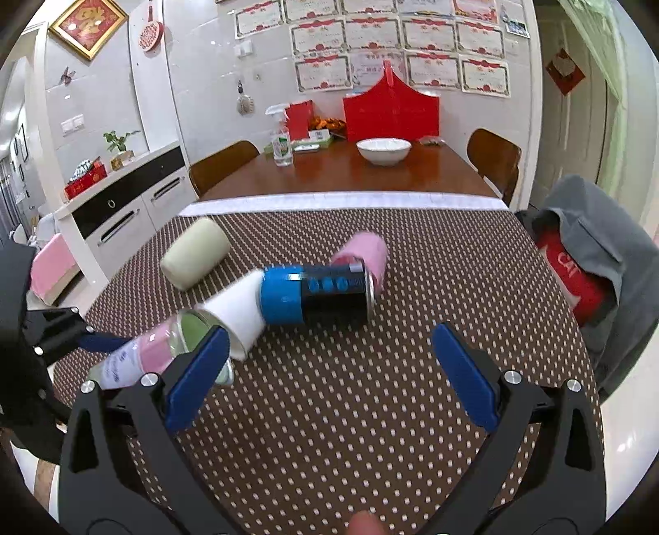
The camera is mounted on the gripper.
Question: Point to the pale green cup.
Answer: [196, 257]

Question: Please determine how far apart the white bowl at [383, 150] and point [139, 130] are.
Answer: 172.1 cm.

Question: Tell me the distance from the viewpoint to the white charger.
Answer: Not in the image.

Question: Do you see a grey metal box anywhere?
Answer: No.

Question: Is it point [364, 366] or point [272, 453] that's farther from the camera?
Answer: Point [364, 366].

